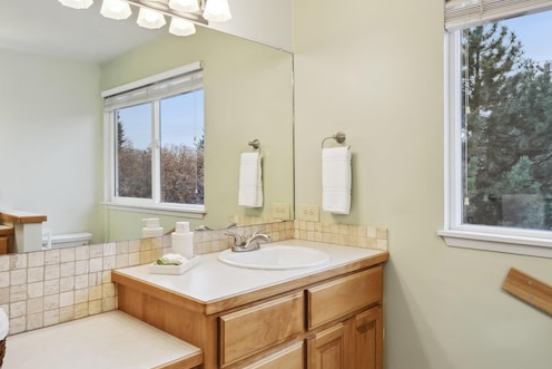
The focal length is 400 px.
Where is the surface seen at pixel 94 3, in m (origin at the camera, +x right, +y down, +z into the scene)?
(-0.71, -0.70, 1.54)

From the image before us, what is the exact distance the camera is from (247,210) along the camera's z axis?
220 centimetres

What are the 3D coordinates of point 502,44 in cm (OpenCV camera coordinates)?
(94, -58, 174)

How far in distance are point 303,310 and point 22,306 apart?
0.96m

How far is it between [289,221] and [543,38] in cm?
142

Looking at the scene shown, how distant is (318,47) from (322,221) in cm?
95

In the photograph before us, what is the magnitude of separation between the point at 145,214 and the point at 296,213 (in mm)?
932

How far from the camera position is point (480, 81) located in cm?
179

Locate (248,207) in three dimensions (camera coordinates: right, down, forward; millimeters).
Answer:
(-152, 129, 2204)

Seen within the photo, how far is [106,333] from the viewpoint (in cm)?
126

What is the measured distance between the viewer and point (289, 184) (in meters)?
2.34

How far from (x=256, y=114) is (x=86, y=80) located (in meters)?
0.95

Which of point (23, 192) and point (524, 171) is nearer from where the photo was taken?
point (23, 192)

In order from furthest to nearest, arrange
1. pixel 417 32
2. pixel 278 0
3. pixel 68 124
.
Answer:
1. pixel 278 0
2. pixel 417 32
3. pixel 68 124

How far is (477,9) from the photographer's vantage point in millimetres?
1689

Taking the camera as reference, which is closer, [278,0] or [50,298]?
[50,298]

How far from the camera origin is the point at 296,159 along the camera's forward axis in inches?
91.9

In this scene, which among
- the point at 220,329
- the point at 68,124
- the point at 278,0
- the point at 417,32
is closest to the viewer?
the point at 220,329

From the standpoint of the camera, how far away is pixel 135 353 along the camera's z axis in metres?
1.13

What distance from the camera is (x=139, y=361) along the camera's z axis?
1080 millimetres

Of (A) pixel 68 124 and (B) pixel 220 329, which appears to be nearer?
(B) pixel 220 329

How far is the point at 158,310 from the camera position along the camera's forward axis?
1325mm

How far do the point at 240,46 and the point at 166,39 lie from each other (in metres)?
0.44
